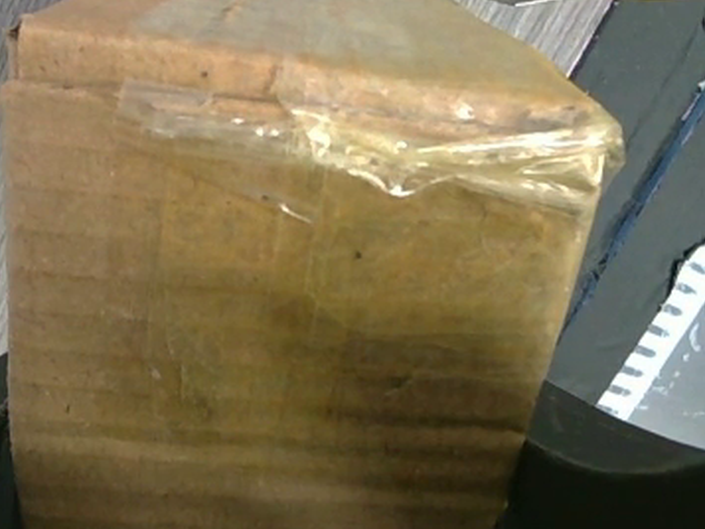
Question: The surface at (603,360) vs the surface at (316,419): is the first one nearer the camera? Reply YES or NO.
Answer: NO.

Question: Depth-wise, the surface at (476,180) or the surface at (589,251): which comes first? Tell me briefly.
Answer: The surface at (476,180), it seems.

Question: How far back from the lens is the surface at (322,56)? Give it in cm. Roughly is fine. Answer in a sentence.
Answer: It's roughly 7 centimeters from the lens.

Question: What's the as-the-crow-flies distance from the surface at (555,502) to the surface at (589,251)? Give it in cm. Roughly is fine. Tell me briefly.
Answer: Approximately 27 centimeters.

